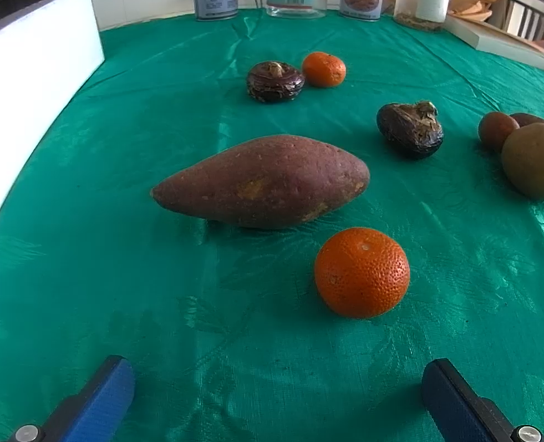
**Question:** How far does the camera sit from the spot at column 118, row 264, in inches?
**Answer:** 5.5

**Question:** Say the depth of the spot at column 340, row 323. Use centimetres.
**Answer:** 12.0

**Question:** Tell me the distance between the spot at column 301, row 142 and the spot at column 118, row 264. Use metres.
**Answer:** 0.094

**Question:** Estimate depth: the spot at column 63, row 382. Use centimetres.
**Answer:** 10.2

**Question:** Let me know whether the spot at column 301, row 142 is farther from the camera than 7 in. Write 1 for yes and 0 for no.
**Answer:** 0

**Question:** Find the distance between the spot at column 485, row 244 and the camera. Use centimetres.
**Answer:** 14.6

